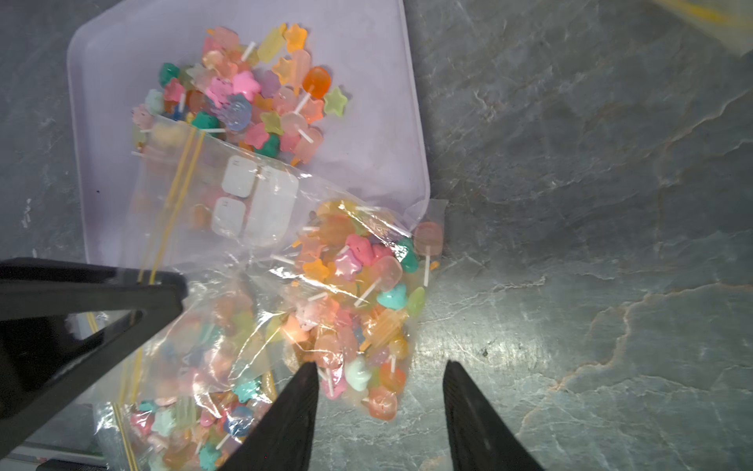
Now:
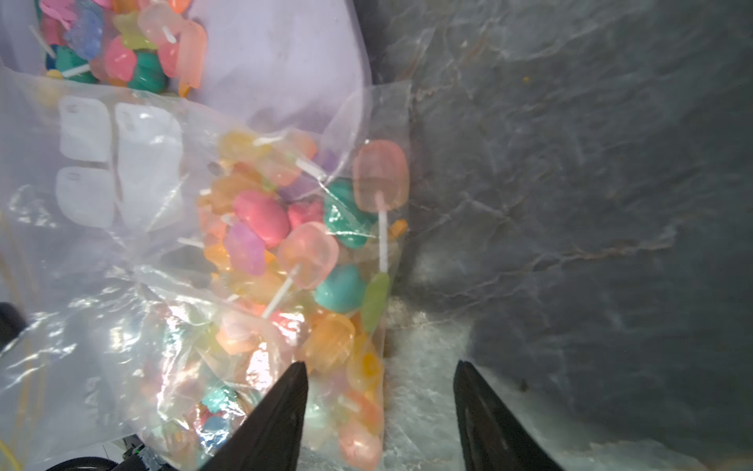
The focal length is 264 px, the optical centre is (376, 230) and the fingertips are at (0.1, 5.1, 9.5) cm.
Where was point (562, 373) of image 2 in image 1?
[503, 343]
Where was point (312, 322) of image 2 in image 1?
[374, 313]
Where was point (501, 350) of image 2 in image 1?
[476, 333]
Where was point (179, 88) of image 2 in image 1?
[291, 160]
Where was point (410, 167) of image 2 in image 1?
[443, 236]
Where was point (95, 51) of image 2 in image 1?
[242, 127]
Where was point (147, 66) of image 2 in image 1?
[271, 142]
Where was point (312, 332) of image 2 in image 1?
[374, 319]
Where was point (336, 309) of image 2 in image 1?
[390, 306]
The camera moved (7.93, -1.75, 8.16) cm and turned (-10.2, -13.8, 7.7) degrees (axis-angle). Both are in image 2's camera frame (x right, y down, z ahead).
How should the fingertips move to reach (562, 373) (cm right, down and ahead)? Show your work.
Match in image 1: (503, 343)
Lens distortion: small
With the camera's turn undone = (503, 343) rotated by (10.2, 13.8, -7.7) degrees = (596, 281)
Disparity in y = 281 - 373 = -92 px
Pixels from centre = 281 - 230 = 51 px
Depth = (focal length · move down - pixels from centre · move ahead) / disparity = (264 · (-1.75) - 51 · 8.16) / (-92) = (-462 - 416.16) / (-92) = -878.16 / (-92) = 9.5 cm
Right of the camera ≈ 6.7 cm
Down from the camera ≈ 4.8 cm
From the fingertips = (right, down, depth) - fingertips = (6.7, 4.8, 9.5) - (0.1, 5.1, 9.5) = (6.6, -0.3, 0.0) cm
Between the fingers? no
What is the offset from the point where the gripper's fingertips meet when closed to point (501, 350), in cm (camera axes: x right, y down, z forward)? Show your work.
Match in image 1: (476, 333)
Lens distortion: small
With the camera's turn undone = (476, 333) rotated by (10.2, 13.8, -7.7) degrees = (562, 272)
Disparity in y = 272 - 350 = -78 px
Pixels from centre = 272 - 230 = 42 px
Depth = (focal length · move down - pixels from centre · move ahead) / disparity = (264 · (-1.75) - 42 · 8.16) / (-78) = (-462 - 342.72) / (-78) = -804.72 / (-78) = 10.3 cm
Right of the camera ≈ 4.9 cm
Down from the camera ≈ 4.4 cm
From the fingertips = (right, down, depth) - fingertips = (4.9, 4.4, 10.3) - (0.1, 5.1, 9.5) = (4.8, -0.7, 0.8) cm
Between the fingers? maybe
